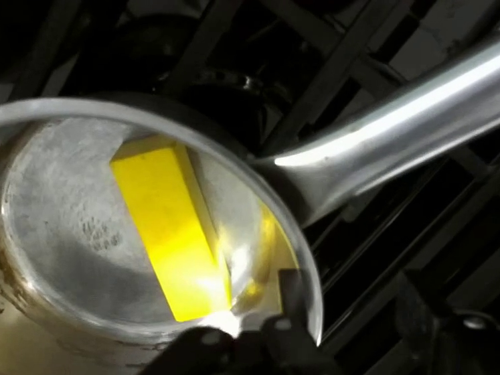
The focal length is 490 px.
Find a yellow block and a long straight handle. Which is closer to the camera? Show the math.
Yellow block: at (172, 231), depth ≈ 20.7 cm
Long straight handle: at (446, 100), depth ≈ 13.6 cm
Comparison: 13.6 < 20.7
Answer: long straight handle
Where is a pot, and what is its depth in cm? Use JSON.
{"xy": [52, 194], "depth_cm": 22.1}
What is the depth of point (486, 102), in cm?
13.4
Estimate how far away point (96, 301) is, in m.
0.242
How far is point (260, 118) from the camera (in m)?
0.227
